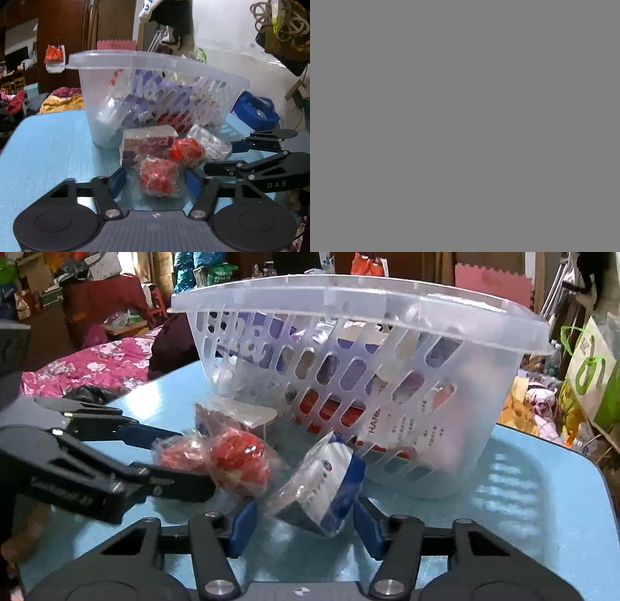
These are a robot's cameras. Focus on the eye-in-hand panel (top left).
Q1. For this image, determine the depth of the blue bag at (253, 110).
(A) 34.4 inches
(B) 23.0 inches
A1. B

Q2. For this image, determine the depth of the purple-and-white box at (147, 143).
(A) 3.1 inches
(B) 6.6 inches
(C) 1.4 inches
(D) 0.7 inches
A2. B

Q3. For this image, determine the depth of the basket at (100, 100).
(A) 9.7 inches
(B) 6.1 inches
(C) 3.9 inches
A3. B

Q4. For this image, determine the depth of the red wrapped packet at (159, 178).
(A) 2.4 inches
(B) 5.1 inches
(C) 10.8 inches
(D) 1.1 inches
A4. B

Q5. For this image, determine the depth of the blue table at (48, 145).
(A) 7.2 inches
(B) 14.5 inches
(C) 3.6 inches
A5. A

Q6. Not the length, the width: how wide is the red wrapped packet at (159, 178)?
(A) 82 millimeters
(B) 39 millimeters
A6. B

